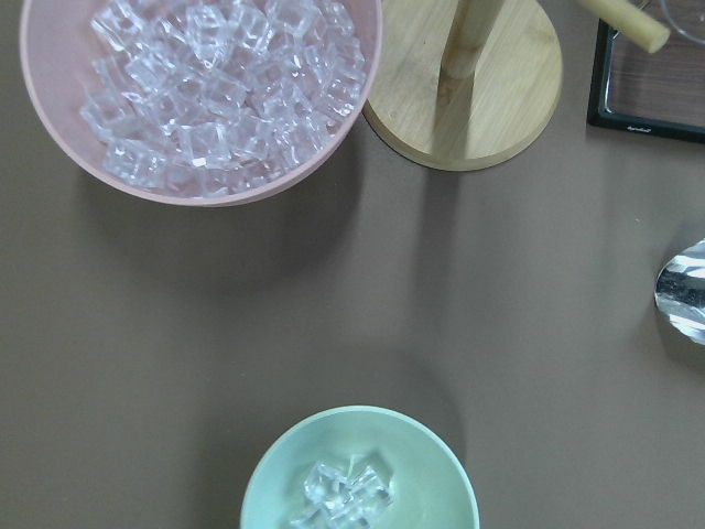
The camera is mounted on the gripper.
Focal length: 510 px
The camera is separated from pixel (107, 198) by 14.4 in.
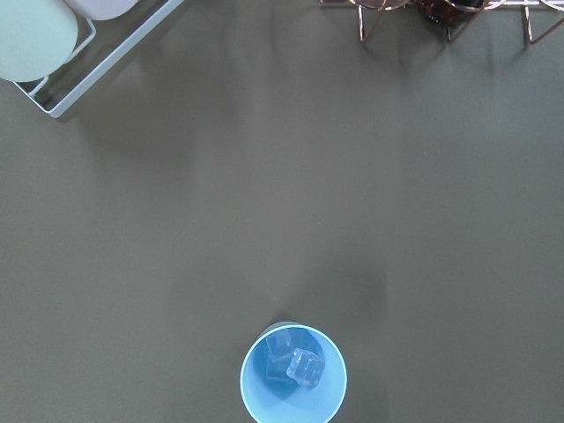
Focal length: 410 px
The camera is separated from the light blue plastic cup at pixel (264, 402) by 12.6 in.
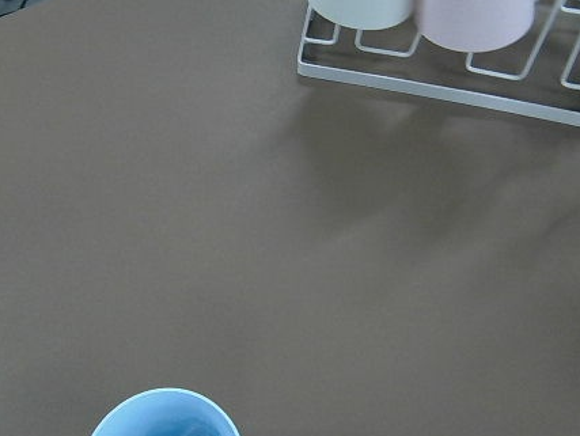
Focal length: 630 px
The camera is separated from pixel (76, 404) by 15.0 in.
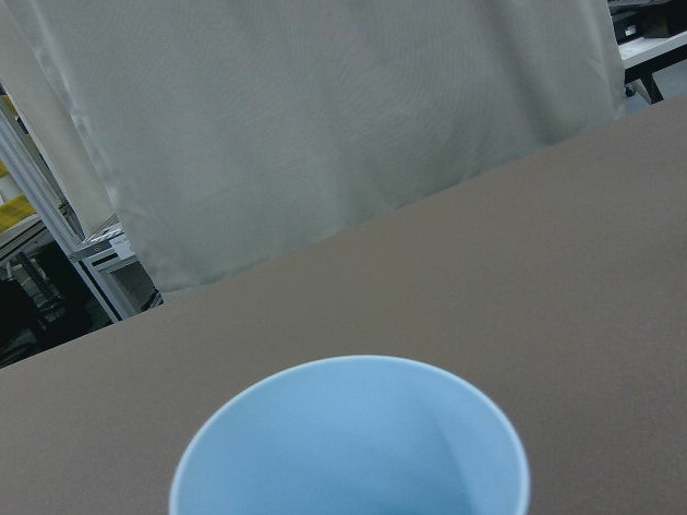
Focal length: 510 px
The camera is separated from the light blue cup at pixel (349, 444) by 6.6 in.
